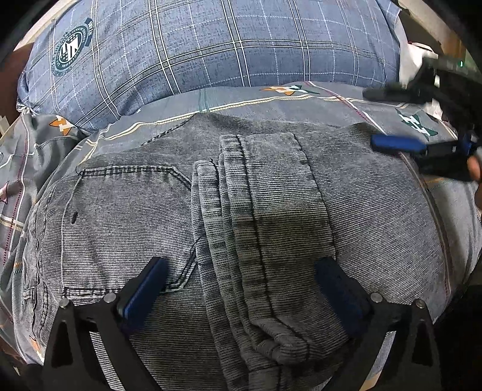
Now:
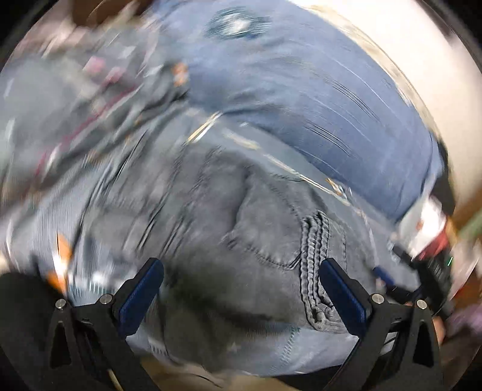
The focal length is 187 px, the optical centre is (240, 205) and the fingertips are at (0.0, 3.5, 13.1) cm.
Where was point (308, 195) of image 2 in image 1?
[205, 130]
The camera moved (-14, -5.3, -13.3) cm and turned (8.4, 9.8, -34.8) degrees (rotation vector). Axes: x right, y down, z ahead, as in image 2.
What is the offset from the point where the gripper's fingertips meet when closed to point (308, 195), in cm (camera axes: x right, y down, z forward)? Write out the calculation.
Same point in image 1: (205, 130)
Lens distortion: small
With the camera's turn undone = (205, 130) rotated by (-8.4, -9.8, 34.8) degrees = (216, 142)
Disparity in x = 216 - 308 = -92 px
Pixels from centre = 216 - 240 = -24 px
Depth = (focal length * move right - pixels from centre * move ahead) / disparity = (187 * (-14) - (-24) * (-13.3)) / (-92) = (-2618 - 319.2) / (-92) = -2937.2 / (-92) = 31.9 cm
Right of the camera ≈ 12.2 cm
Down from the camera ≈ -1.8 cm
Offset = (right, down, depth) - fingertips = (12.2, -1.8, 31.9) - (0.0, 3.5, 13.1) = (12.2, -5.3, 18.8) cm
If I closed now, would that point be between the fingertips? no
